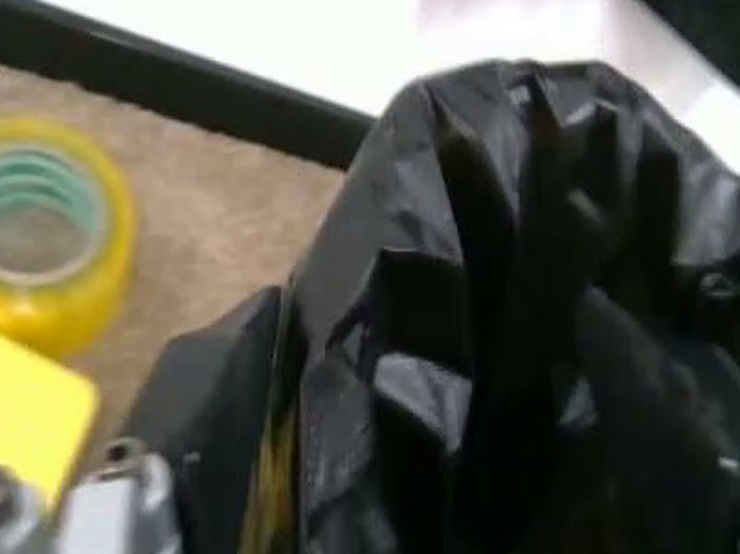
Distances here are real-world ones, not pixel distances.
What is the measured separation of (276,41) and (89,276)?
20.3 cm

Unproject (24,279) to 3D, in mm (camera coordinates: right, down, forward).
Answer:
(-195, 2, 339)

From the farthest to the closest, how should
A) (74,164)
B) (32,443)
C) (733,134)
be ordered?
(733,134), (74,164), (32,443)

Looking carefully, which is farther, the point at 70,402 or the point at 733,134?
the point at 733,134

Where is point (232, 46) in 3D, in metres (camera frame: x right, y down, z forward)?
(-0.107, -0.134, 0.477)

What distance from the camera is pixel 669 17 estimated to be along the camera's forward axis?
0.461 m

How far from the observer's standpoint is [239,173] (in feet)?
1.643

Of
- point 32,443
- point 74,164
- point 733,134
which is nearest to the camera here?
point 32,443

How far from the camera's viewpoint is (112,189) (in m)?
0.392

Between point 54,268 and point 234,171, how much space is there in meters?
0.167

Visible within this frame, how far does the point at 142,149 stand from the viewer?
46.9 centimetres

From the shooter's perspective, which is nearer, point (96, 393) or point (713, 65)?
point (96, 393)

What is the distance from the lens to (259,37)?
473mm

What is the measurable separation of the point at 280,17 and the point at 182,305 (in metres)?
0.180

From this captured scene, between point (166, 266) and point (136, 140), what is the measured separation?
0.092m

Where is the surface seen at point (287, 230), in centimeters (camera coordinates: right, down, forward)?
(-6.7, -2.8, 49.5)

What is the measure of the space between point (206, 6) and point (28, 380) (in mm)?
240

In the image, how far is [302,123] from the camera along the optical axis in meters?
0.520

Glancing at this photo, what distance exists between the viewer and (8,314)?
13.21 inches

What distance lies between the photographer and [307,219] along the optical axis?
1.676ft

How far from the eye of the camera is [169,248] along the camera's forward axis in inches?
17.30

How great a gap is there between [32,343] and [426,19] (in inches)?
12.92
